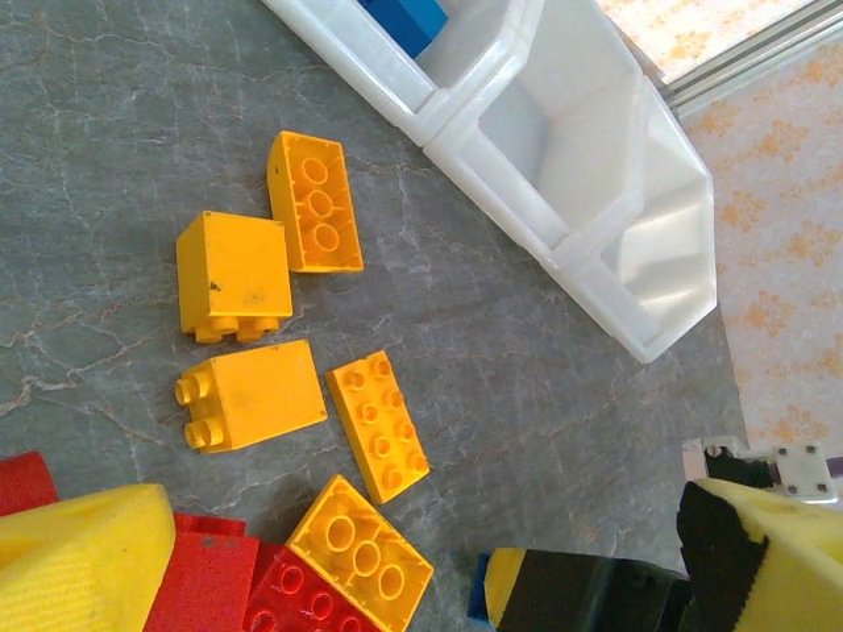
Input: Were the yellow brick at (246, 398) swapped with the blue lego at (414, 23), would the yellow brick at (246, 398) move toward the left side of the frame?
Output: no
Input: With pixel x growing to the right, is the x of the blue lego at (414, 23) minus the x of the yellow brick at (246, 398) negative or positive?
Output: positive
Input: With equal real widths, which would appear wider in the image: the blue lego at (414, 23) or the yellow brick at (246, 398)?
Output: the yellow brick
